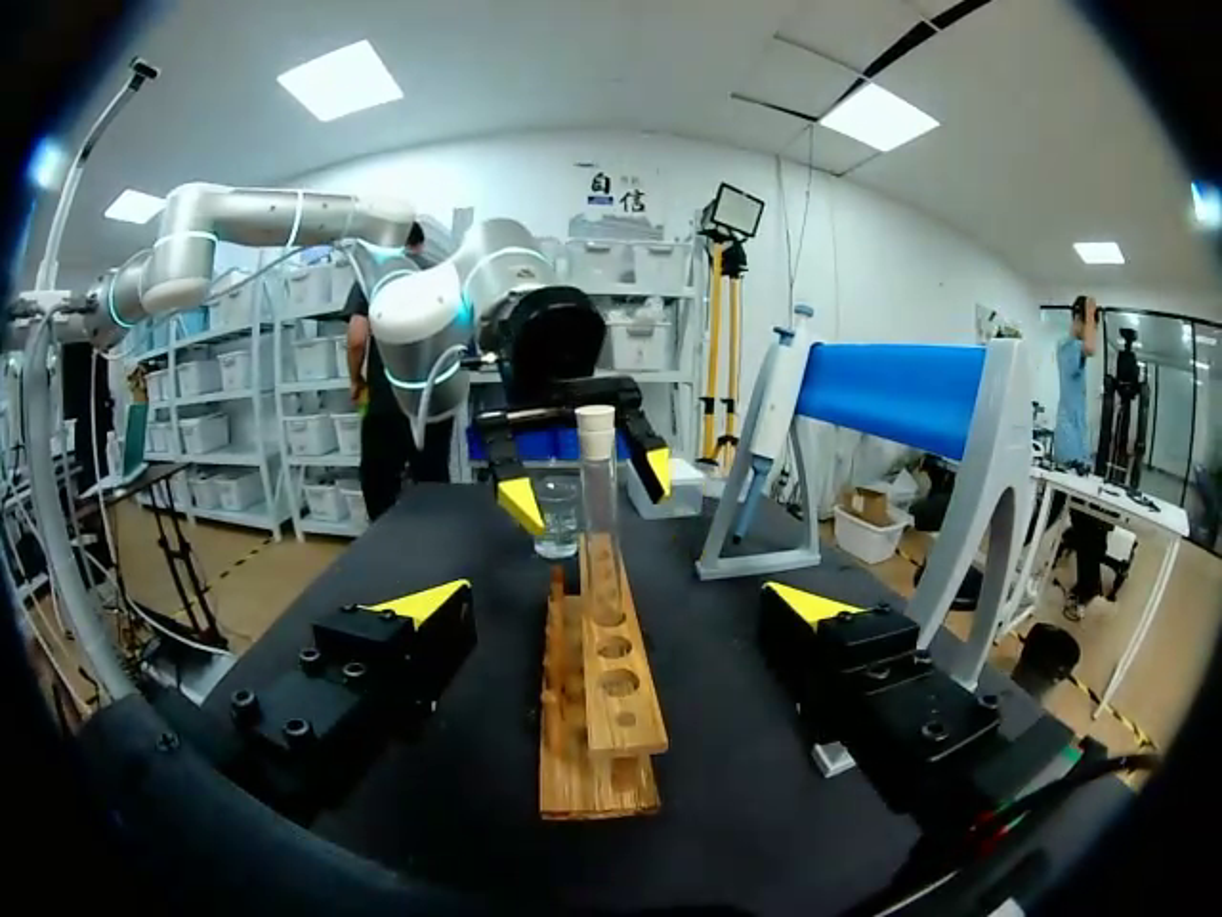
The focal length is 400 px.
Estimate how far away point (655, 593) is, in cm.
41.9
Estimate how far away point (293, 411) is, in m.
2.075
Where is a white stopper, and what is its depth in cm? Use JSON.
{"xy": [596, 419], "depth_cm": 20.6}
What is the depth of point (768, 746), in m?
0.206
